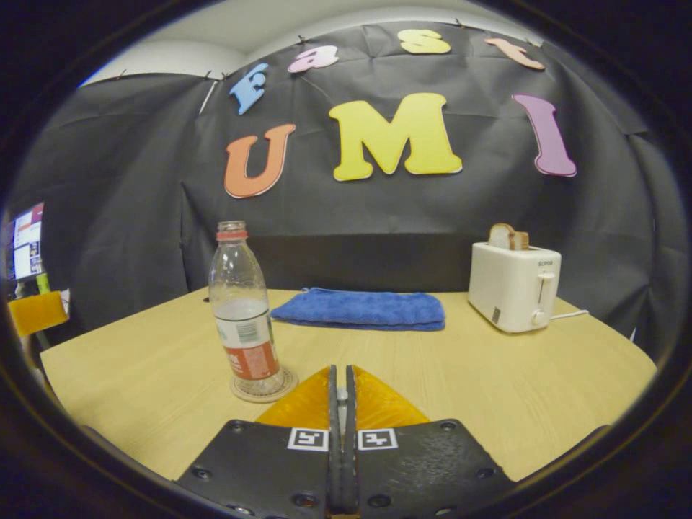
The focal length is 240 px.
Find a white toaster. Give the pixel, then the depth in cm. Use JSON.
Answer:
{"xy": [514, 285], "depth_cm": 32.5}

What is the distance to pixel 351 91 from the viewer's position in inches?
22.81

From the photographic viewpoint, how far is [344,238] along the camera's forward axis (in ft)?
2.113

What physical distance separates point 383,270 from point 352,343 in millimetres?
304

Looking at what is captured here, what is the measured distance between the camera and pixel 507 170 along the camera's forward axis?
0.453 metres

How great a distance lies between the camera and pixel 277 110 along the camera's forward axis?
0.677m

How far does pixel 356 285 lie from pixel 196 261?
0.642 metres

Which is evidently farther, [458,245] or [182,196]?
[182,196]

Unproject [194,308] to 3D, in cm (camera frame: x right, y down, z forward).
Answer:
(-41.6, 15.0, 52.6)

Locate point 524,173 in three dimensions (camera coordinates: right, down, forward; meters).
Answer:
(0.467, -0.259, 0.430)

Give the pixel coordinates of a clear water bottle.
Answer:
(243, 318)

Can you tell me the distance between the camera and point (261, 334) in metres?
0.201

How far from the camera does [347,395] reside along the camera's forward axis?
0.346 feet

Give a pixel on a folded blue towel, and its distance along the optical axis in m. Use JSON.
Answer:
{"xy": [359, 308], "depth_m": 0.479}

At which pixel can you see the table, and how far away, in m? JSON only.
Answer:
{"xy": [514, 389], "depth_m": 0.191}

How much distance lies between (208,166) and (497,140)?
0.999 meters

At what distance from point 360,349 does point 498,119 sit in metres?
0.740

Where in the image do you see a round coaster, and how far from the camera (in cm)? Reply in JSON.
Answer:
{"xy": [269, 389], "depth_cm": 22.4}

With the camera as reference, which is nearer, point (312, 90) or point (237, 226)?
point (237, 226)

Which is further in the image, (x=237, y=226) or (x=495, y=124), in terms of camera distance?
(x=495, y=124)

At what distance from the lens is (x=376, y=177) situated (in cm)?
60.7

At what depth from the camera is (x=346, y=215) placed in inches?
25.18
